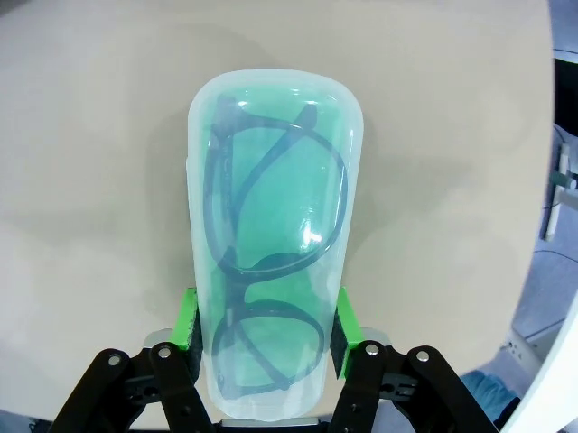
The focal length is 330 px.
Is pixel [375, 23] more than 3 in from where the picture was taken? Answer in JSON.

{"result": true}

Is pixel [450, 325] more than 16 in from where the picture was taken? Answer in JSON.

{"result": false}

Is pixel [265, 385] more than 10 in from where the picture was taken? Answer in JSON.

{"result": false}

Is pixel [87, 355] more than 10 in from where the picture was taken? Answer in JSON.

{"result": false}

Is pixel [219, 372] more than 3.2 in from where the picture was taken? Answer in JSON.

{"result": true}

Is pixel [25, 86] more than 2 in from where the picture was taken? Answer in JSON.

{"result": true}

